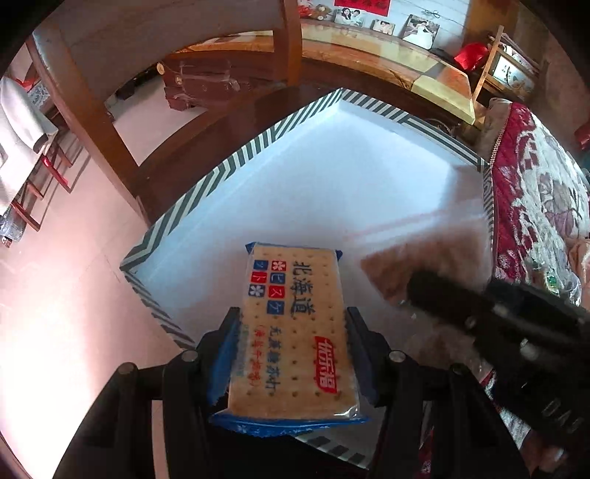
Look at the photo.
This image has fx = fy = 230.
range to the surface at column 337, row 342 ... 4.0 in
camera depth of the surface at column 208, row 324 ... 5.6 in
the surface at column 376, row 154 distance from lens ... 8.6 in
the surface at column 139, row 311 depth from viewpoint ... 22.3 in
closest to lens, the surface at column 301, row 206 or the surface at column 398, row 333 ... the surface at column 398, row 333
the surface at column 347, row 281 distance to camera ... 6.1 in
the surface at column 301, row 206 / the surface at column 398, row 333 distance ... 4.9 in
